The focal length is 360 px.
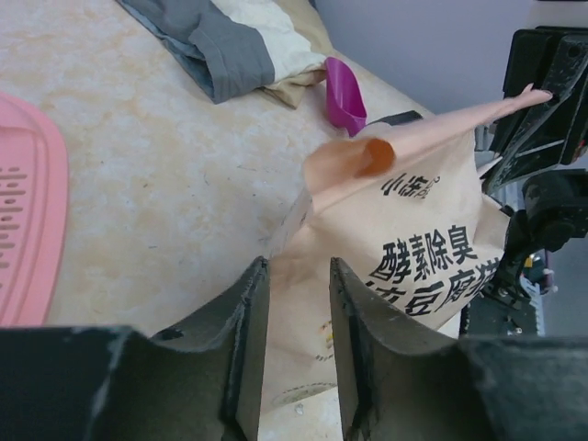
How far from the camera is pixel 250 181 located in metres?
0.437

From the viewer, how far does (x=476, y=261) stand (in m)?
0.204

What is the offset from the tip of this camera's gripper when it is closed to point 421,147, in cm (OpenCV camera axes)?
(5.0, -5.0, 0.0)

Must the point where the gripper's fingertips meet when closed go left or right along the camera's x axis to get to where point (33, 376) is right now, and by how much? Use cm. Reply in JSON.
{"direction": "left", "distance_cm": 2.5}

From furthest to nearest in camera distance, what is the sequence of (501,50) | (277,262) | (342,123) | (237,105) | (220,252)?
(501,50), (342,123), (237,105), (220,252), (277,262)

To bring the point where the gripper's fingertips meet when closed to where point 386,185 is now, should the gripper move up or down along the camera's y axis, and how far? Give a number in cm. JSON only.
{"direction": "up", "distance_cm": 3.6}

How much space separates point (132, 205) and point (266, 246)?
14.6 centimetres

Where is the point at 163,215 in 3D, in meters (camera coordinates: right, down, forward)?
(-0.140, -0.006, 0.371)

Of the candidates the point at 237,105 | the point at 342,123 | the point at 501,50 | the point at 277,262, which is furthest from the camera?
the point at 501,50

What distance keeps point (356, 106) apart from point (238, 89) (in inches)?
7.12

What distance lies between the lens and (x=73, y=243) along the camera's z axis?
323mm

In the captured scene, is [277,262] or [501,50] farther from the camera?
[501,50]

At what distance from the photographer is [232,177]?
43.1 centimetres

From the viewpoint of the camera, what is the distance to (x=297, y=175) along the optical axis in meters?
0.472

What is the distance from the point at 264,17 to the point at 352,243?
502 mm

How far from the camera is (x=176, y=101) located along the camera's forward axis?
1.498 ft

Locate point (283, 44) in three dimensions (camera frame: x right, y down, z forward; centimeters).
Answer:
(-2.2, -25.8, 52.3)

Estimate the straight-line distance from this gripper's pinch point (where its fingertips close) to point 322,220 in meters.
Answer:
0.022

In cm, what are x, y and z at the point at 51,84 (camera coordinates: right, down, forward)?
(-27.7, -15.4, 39.8)

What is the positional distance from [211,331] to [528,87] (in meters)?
0.303

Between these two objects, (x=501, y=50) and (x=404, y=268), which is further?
(x=501, y=50)

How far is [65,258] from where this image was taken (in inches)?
12.36

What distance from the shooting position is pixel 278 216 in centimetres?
42.8

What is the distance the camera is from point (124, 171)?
14.92 inches

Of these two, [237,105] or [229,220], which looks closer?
[229,220]

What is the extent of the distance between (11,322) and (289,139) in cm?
37.6

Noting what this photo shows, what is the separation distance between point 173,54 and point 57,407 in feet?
1.799
